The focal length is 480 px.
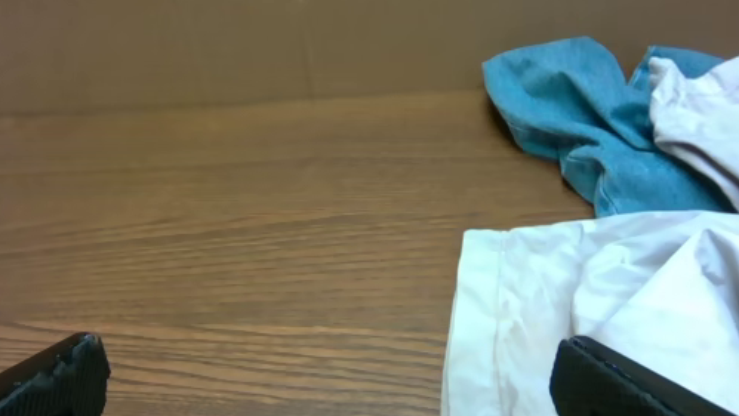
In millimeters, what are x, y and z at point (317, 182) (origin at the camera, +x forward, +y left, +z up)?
(458, 50, 24)

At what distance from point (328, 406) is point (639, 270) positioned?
0.622ft

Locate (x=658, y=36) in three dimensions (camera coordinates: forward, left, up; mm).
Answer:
(566, -329, 197)

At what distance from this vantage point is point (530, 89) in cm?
49.3

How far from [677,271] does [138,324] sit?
31.9cm

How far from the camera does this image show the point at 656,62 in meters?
0.42

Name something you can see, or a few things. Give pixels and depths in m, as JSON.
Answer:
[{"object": "plain brown wall", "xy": [156, 9], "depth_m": 0.554}]

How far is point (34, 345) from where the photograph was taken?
1.023 feet

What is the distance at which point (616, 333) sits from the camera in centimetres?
22.5

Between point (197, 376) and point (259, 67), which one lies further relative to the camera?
point (259, 67)

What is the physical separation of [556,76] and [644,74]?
9.2 centimetres

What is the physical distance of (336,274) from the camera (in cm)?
35.4

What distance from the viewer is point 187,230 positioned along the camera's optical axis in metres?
0.41

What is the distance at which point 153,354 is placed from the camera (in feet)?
0.99

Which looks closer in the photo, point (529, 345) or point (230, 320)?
point (529, 345)

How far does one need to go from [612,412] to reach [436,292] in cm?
25.6

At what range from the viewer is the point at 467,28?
0.56 m
